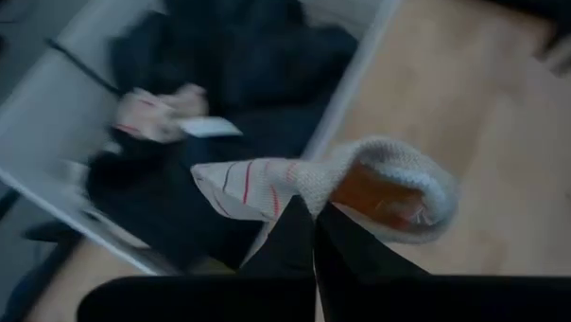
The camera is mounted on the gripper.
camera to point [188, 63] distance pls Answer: roughly 12.7 inches
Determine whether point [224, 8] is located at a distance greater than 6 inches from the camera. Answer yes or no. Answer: yes
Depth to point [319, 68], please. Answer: roughly 10.9 inches
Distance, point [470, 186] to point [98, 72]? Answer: roughly 20.8 inches
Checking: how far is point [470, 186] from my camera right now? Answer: roughly 18.0 inches
